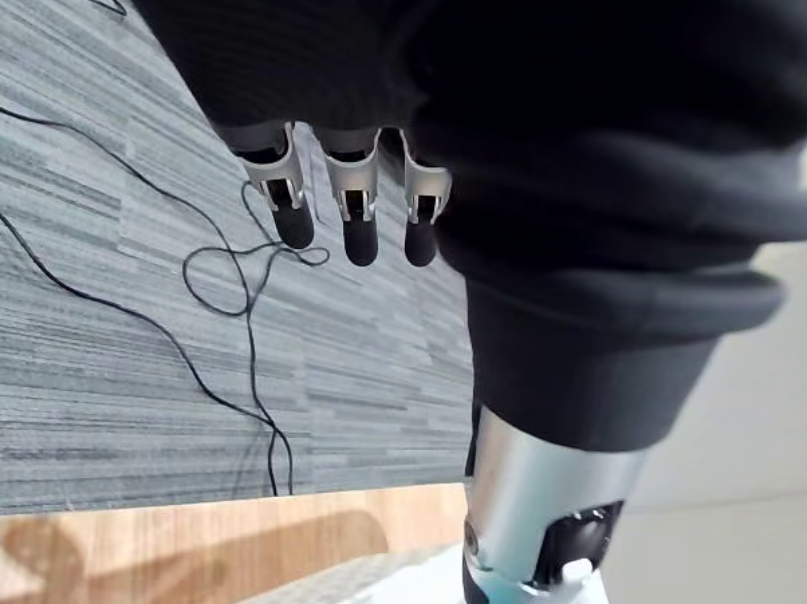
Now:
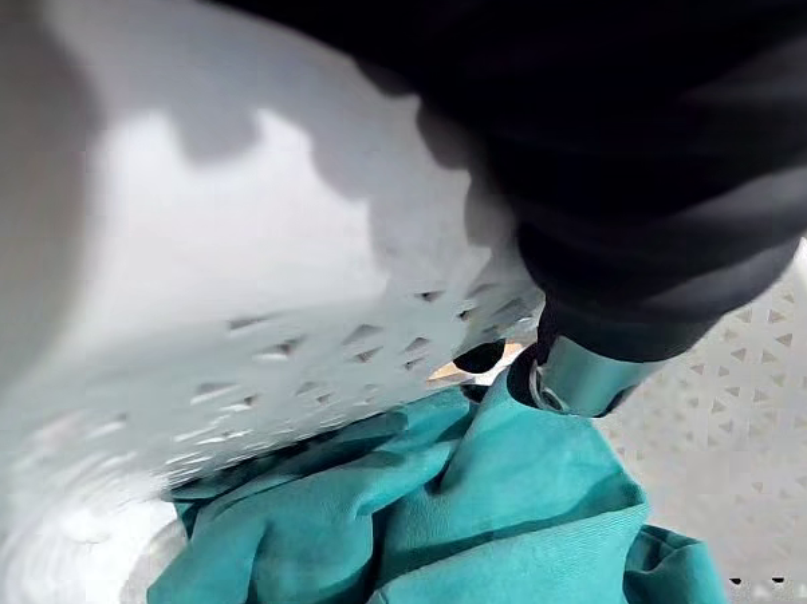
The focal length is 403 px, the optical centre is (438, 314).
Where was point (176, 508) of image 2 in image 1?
out of view
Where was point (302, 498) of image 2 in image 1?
out of view
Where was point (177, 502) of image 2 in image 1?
out of view
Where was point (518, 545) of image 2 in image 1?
out of view
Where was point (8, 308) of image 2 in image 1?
out of view
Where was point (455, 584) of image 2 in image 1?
out of view
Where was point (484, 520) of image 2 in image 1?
out of view
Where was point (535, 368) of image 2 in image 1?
on the gripper
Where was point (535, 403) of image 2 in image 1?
on the gripper
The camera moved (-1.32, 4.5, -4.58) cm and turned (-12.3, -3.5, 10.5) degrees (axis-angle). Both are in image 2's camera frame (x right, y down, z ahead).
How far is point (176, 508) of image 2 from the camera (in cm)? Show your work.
In image 1: out of view, so can't triangulate
Depth: about 15.5 cm
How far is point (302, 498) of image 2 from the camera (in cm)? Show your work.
In image 1: out of view, so can't triangulate
Depth: about 13.3 cm
